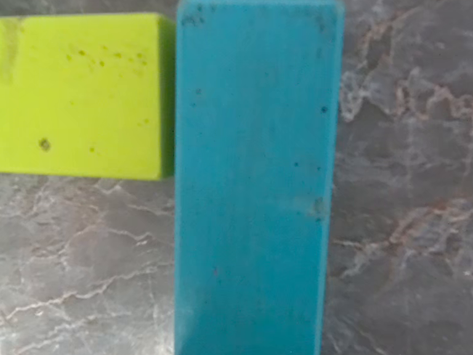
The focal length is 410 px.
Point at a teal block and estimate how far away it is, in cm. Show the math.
Location: (270, 289)
Opposite edges: (175, 234), (327, 243)
Span in pixels = √((327 - 175)² + (243 - 234)²) = 152 px
True span ≈ 2.9 cm
Depth = focal length × true span / span in pixels = 410 × 2.9 / 152 = 7.8 cm
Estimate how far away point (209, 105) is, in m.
0.076
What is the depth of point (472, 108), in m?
0.083
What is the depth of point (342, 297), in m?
0.093
